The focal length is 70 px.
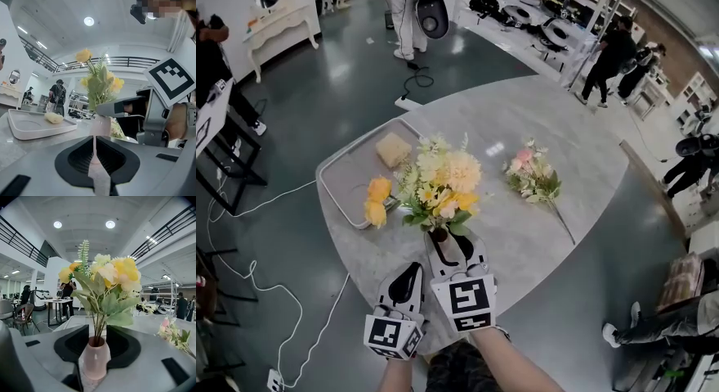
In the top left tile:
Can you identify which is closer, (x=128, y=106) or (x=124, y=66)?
(x=128, y=106)

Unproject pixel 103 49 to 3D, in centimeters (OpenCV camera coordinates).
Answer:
(35.5, -282.7, 353.8)

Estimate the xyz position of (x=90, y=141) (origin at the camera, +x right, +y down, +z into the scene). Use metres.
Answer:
(-0.010, 0.066, 0.089)

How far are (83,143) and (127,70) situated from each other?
280.5cm

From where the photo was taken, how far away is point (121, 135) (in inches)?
14.57

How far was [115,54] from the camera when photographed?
131.57 inches

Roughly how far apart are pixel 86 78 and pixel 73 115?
2972 mm

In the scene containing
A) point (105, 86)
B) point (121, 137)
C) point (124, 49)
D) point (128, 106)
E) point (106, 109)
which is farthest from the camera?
point (124, 49)

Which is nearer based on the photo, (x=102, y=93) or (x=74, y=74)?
(x=102, y=93)

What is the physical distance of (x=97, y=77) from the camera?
0.551 feet

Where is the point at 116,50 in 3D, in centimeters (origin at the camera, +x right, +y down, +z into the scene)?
(103.6, -261.1, 328.9)

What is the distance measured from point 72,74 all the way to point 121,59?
8.601 ft

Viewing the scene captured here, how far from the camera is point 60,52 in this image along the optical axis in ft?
14.148

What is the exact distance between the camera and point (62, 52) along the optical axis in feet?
14.233

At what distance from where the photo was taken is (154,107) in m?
0.074

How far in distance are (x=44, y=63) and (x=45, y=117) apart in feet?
17.394

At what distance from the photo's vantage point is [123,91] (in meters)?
3.885

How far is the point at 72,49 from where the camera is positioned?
4.080 meters

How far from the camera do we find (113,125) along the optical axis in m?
0.421

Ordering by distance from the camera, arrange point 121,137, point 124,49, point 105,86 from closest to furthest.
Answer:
1. point 105,86
2. point 121,137
3. point 124,49

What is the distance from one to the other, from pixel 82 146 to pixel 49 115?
0.319 m

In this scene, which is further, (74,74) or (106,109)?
(74,74)

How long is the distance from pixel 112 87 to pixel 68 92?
3.361 m
